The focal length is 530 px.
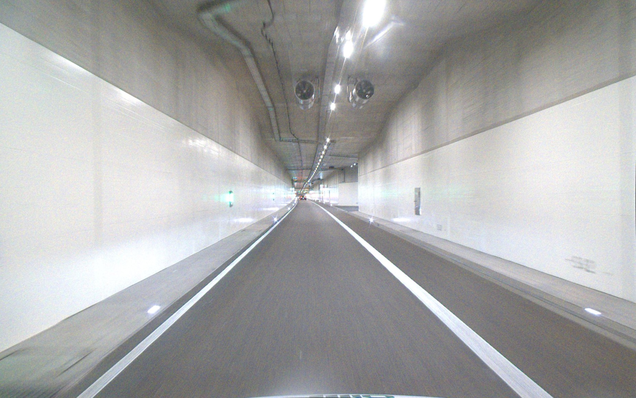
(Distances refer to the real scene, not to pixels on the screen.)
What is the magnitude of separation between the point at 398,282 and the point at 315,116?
2172cm

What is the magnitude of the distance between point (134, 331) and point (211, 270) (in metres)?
4.81

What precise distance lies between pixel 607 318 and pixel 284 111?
2405 cm

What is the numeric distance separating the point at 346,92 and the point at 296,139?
1107cm

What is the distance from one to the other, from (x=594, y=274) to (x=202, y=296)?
625cm

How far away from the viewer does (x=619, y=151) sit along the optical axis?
7917 millimetres

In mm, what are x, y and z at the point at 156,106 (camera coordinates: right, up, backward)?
(-3213, 1640, -10297)

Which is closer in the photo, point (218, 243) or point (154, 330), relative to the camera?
point (154, 330)

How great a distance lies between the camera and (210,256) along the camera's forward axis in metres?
12.8

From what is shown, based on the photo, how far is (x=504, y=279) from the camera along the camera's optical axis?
954 centimetres

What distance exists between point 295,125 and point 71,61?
25391mm

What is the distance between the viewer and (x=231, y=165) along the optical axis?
19886 mm

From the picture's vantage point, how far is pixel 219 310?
23.1 ft

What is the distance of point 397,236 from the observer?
18977mm

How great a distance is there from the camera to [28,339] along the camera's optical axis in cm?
546

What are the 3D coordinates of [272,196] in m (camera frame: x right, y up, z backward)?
(-4.10, -0.08, -42.83)

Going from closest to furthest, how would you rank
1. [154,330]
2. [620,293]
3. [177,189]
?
[154,330]
[620,293]
[177,189]

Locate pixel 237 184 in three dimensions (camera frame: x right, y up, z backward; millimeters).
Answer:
(-3461, 434, -21434)

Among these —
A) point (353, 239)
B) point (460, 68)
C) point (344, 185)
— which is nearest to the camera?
point (460, 68)

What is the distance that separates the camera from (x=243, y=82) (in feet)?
73.1

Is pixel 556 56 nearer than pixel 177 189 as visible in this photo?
Yes

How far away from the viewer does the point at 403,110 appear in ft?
83.6

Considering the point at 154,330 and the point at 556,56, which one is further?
the point at 556,56
